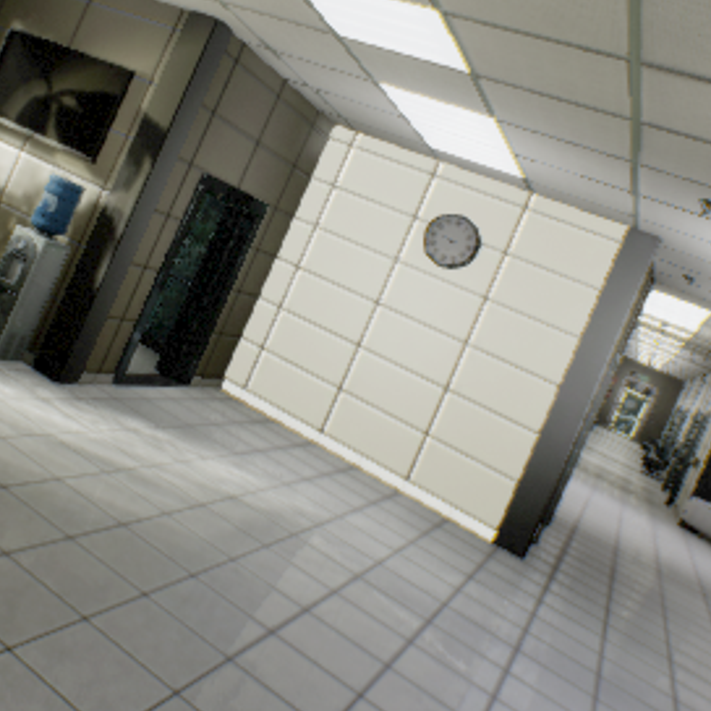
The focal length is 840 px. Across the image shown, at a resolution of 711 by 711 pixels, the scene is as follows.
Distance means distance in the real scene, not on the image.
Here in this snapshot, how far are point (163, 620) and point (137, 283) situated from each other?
147 inches

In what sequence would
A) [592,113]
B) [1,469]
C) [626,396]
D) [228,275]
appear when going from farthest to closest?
1. [626,396]
2. [228,275]
3. [592,113]
4. [1,469]

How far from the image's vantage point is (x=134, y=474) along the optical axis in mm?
5655

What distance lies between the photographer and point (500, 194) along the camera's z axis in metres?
8.88

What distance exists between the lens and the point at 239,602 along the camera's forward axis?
4.66 meters

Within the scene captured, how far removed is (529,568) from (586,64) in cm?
533

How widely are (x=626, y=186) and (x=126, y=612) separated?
16.3ft

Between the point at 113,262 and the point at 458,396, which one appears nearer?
the point at 113,262

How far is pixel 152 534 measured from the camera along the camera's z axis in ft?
16.1

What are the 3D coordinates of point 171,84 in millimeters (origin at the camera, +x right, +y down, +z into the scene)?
(-1515, -2231, 6506)

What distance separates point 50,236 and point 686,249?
592cm

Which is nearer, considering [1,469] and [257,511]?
[1,469]

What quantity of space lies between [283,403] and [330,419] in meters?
0.56

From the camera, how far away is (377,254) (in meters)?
9.22

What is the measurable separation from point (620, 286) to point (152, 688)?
6.31 m

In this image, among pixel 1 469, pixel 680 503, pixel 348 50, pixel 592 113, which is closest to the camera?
pixel 1 469

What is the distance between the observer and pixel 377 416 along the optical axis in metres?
9.18

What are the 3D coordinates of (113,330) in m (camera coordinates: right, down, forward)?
(-2.12, -0.22, 7.16)

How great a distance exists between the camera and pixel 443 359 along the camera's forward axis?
29.5 ft

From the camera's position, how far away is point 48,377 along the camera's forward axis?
6.73m

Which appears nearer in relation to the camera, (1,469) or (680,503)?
(1,469)

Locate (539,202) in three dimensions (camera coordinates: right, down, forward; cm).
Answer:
(182, -160, 877)

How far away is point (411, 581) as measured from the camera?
6435mm
